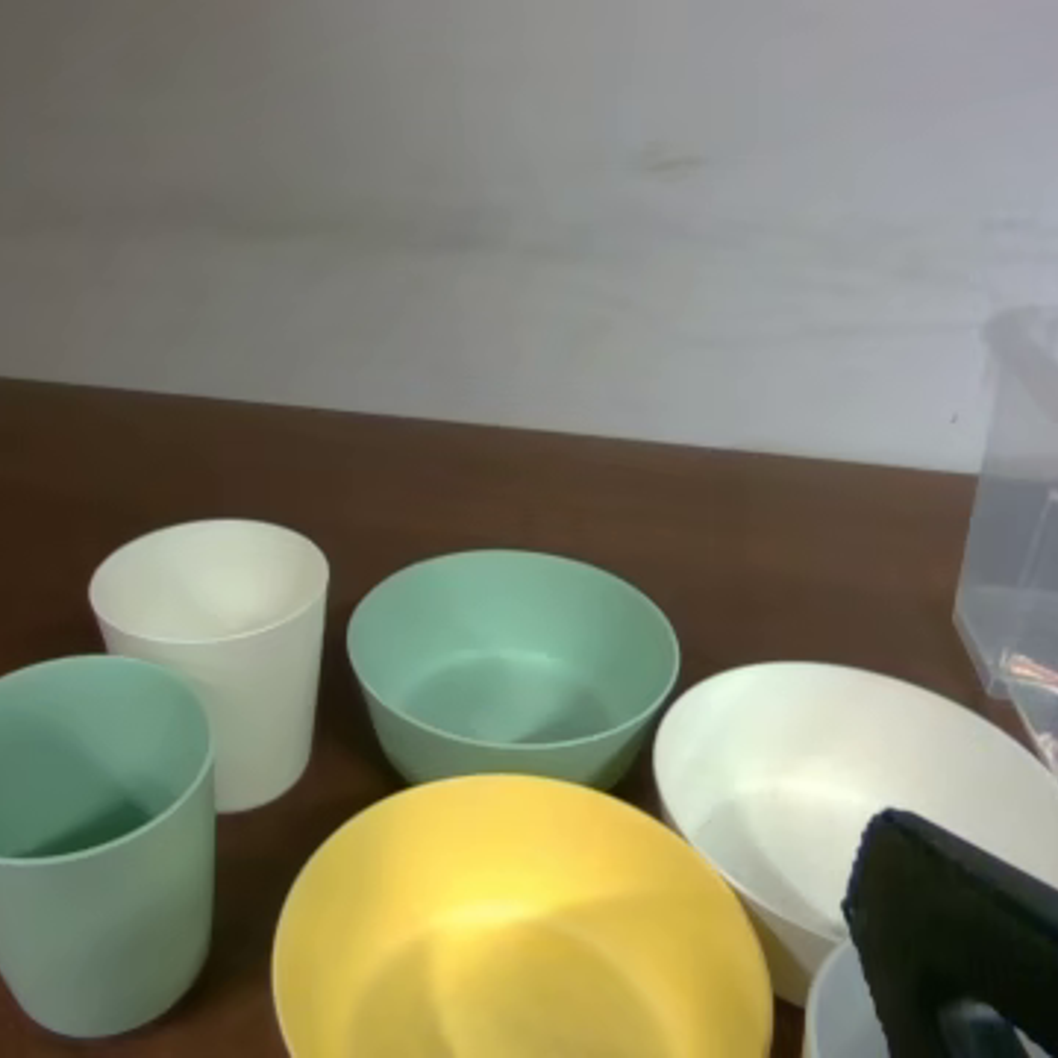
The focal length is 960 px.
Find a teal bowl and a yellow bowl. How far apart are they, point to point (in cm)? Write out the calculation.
Teal bowl: pixel (512, 648), depth ≈ 40.9 cm
Yellow bowl: pixel (506, 927), depth ≈ 28.7 cm
Difference in the image plane ≈ 7.1 cm
Depth difference = 40.9 - 28.7 = 12.2 cm
Distance = sqrt(difference in the image plane^2 + depth difference^2) = sqrt(7.1^2 + 12.2^2) = 14.1 cm
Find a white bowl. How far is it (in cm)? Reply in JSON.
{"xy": [800, 745], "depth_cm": 34.1}
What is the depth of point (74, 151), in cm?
63.1
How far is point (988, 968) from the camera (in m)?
0.07
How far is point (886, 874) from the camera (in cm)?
9.0
